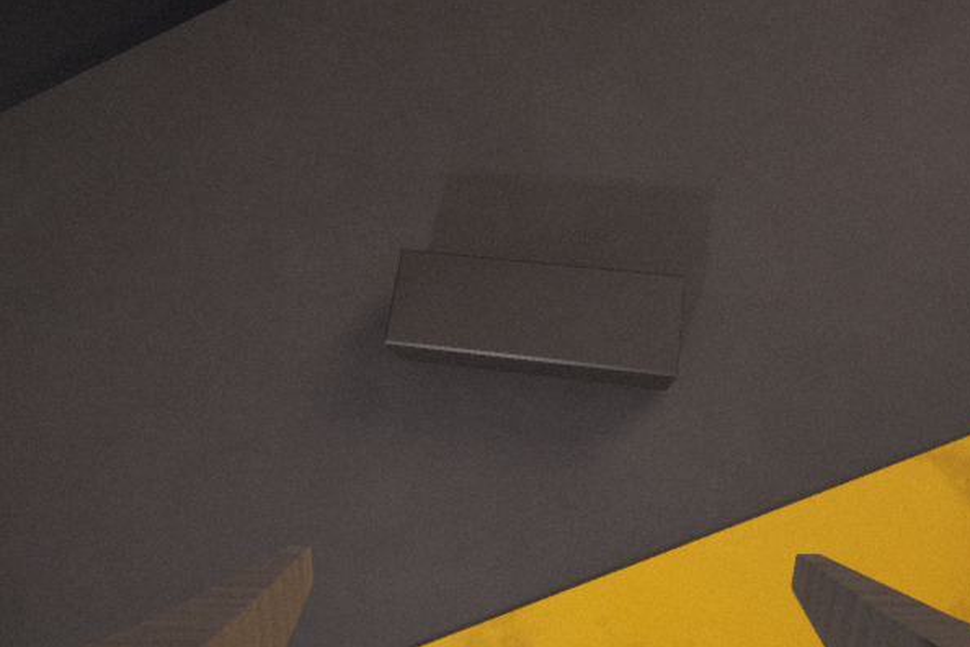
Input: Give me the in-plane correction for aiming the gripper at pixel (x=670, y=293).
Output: 47 millimeters to the right / 41 millimeters up
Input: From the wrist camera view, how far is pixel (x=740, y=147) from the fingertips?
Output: 200 millimeters
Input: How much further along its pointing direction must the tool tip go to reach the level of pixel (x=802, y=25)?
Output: 177 millimeters
